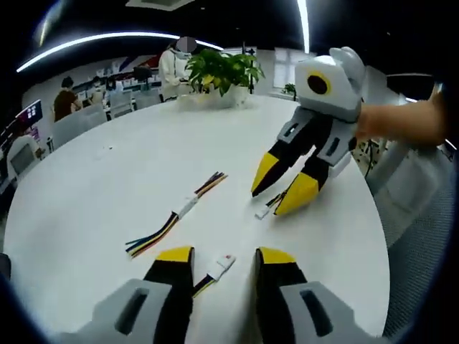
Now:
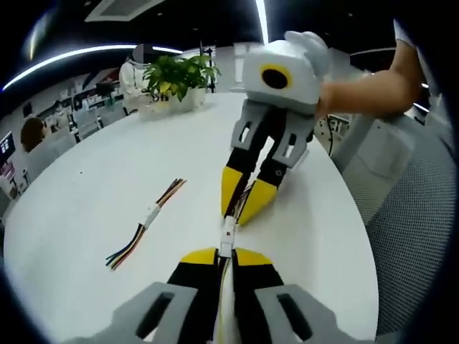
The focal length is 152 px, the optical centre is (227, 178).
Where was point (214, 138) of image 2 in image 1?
[256, 138]
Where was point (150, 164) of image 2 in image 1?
[188, 153]
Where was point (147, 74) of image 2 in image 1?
[190, 64]
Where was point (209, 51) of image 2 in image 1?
[251, 51]
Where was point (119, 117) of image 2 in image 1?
[154, 103]
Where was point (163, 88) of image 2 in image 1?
[205, 80]
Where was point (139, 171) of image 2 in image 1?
[176, 158]
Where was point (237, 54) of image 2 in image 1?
[278, 59]
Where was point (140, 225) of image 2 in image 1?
[174, 214]
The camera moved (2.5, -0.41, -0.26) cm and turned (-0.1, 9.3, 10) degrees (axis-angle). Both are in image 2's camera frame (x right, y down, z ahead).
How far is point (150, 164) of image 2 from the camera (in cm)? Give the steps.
Same point in image 1: (188, 153)
Lens distortion: too large to triangulate
Depth by eye ≈ 27.2 cm
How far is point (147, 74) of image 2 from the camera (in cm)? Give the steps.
Same point in image 1: (190, 64)
Lens distortion: too large to triangulate
Depth by eye ≈ 52.9 cm
